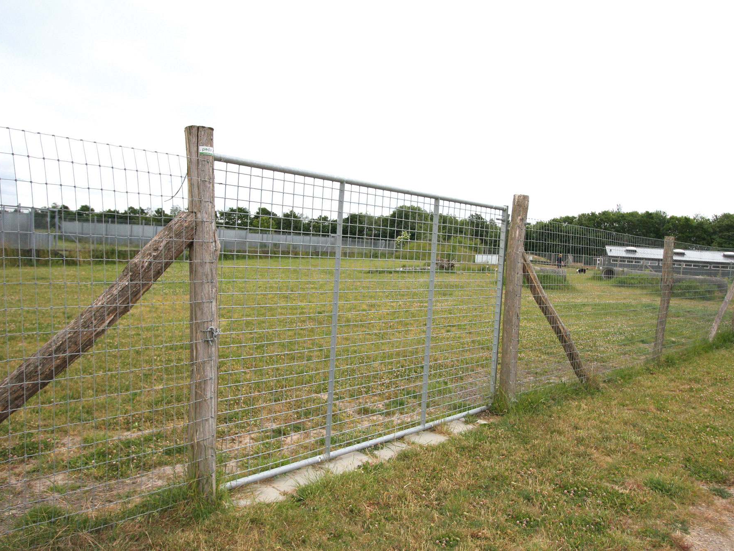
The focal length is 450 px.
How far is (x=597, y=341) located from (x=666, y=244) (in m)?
1.99

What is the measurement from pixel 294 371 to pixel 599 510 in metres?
3.09

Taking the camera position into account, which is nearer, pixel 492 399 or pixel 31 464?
pixel 31 464

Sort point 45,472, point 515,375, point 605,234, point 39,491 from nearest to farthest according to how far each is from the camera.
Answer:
point 39,491 < point 45,472 < point 515,375 < point 605,234

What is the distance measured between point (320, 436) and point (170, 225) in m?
2.13

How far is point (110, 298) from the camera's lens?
2.42 meters

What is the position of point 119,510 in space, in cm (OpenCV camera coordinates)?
(-141, 134, 260)

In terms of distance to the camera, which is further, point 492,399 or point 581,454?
point 492,399

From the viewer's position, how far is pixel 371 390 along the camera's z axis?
4.12 m

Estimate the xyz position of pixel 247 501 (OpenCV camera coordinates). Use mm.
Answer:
(-748, 1422, 2847)

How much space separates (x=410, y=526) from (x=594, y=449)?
201 cm

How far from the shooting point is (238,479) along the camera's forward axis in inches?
117

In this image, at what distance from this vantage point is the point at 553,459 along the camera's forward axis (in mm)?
3547

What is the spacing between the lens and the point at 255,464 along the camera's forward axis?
3.22m

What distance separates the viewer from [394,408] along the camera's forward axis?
415 centimetres

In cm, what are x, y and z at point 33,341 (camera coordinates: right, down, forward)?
(-479, 95, 660)

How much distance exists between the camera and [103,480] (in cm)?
305

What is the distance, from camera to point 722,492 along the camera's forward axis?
10.5 ft

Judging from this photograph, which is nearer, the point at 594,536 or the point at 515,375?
the point at 594,536

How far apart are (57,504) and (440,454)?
2.54 meters

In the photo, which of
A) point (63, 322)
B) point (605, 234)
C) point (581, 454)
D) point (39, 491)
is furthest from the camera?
point (63, 322)

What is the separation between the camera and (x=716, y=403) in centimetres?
496

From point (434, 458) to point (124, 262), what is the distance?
2.59 meters
